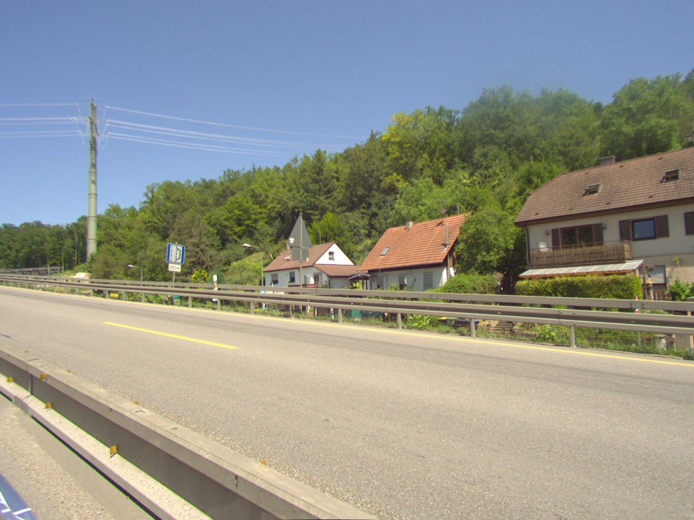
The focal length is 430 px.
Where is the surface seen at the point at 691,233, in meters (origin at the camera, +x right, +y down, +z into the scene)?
(18.37, -1.36, 23.83)

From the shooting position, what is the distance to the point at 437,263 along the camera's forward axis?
118 ft

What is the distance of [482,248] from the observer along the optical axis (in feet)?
111

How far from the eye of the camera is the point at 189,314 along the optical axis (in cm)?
1375

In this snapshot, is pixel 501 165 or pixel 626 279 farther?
pixel 501 165

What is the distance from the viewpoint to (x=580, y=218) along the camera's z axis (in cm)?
2755

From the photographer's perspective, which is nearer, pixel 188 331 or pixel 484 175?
pixel 188 331

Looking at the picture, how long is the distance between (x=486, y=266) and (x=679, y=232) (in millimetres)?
11916

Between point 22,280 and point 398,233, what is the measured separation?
32261mm

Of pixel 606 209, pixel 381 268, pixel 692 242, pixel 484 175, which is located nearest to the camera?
pixel 692 242

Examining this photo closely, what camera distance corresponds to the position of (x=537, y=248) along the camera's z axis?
2946cm

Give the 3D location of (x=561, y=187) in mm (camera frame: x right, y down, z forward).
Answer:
(15170, -4999, 31168)

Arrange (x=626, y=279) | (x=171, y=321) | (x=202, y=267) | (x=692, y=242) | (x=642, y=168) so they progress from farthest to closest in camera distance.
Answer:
1. (x=202, y=267)
2. (x=642, y=168)
3. (x=692, y=242)
4. (x=626, y=279)
5. (x=171, y=321)

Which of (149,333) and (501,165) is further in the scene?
(501,165)

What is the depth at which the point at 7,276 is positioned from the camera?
1334 inches

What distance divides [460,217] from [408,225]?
19.9 feet

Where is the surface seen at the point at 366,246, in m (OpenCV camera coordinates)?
(2.95, -1.97, 64.56)

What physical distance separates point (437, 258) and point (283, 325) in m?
26.5

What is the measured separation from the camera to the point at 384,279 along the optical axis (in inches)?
1644

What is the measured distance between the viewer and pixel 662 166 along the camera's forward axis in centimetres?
2729

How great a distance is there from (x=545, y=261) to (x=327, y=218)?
41.6m

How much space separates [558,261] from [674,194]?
6.69 meters

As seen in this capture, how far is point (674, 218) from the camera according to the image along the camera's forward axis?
80.0 ft
